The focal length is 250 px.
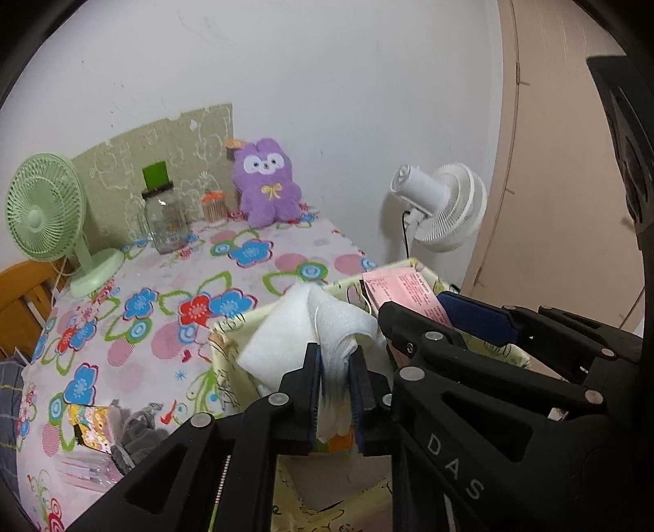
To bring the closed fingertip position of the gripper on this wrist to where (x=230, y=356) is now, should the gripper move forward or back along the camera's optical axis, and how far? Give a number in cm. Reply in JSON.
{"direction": "forward", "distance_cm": 3.9}

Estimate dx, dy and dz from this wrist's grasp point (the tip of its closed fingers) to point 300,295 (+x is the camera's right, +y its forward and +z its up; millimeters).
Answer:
(-16, 8, 30)

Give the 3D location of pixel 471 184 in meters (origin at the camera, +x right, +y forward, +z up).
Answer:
(0.378, 0.556, 0.271)

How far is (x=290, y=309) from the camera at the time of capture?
133mm

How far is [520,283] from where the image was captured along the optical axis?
0.912 metres

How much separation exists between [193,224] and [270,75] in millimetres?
417

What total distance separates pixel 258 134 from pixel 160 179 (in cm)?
26.8

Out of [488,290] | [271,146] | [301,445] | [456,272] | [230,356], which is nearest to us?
[301,445]

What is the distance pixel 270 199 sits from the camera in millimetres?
489

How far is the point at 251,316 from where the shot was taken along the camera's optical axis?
0.177 metres

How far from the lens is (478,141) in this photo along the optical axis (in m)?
0.795

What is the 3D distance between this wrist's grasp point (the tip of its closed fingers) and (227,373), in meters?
0.070

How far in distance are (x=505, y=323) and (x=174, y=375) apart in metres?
0.310

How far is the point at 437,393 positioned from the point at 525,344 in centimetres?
8.0

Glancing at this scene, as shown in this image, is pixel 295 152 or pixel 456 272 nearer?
pixel 295 152

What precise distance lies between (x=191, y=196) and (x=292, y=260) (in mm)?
356

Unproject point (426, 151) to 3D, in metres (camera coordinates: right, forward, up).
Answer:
(0.336, 0.743, 0.468)

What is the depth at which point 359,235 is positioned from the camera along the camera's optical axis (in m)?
0.839

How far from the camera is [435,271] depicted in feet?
3.825

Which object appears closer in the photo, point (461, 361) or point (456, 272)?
point (461, 361)

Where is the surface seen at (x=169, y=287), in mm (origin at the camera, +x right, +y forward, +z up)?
(-269, 362, -2)

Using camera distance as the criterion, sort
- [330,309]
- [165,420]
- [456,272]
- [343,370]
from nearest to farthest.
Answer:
[343,370] < [330,309] < [165,420] < [456,272]

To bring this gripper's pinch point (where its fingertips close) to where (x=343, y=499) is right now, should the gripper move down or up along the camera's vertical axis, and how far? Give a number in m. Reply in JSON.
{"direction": "down", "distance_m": 0.132}

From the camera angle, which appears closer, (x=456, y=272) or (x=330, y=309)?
(x=330, y=309)

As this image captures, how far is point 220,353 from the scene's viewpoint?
0.500 ft

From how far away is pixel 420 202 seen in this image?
0.640 m

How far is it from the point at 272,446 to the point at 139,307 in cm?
39.6
